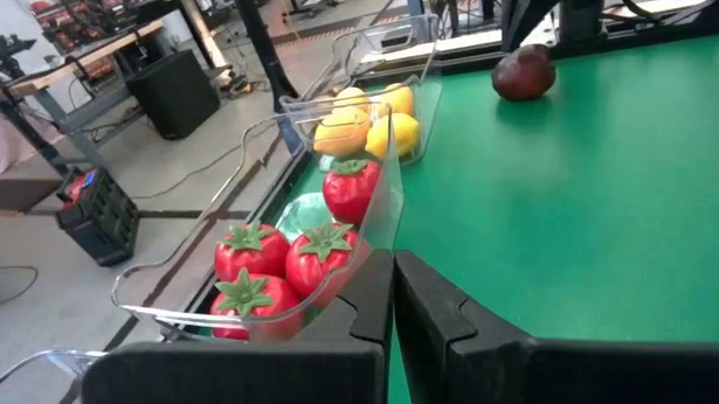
Prompt: Depth estimate for the spot at [122, 200], please. Roughly is fine. Tell me briefly.
Response: It's about 2.3m away.

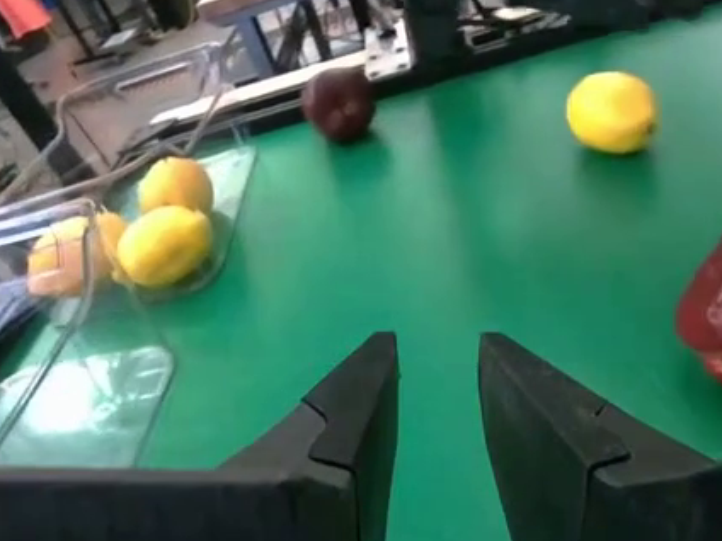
Prompt: Depth estimate for the spot at [629, 84], please. Roughly is fine. Tell me briefly.
Response: It's about 0.4m away.

